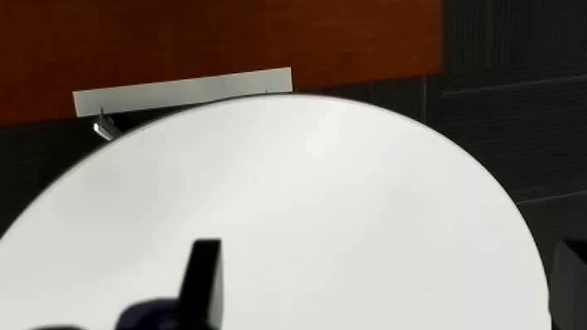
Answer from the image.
Seen from the camera, the spot at (480, 144) lies at a depth of 1.35 m.
The nearer to the camera, of the table at pixel (333, 184) and the spot at (564, 66), is the table at pixel (333, 184).
Measured point to point, the spot at (480, 144) and the table at pixel (333, 184) are 0.89 m apart.
Of the spot at (586, 125) and the spot at (123, 63), the camera is farther from the spot at (586, 125).
The distance from the spot at (123, 63) to the spot at (564, 66) is 0.93 m.
In this image, the depth of the spot at (40, 139) is roughly 1.12 m.
The spot at (285, 70) lies at roughly 1.20 m from the camera.
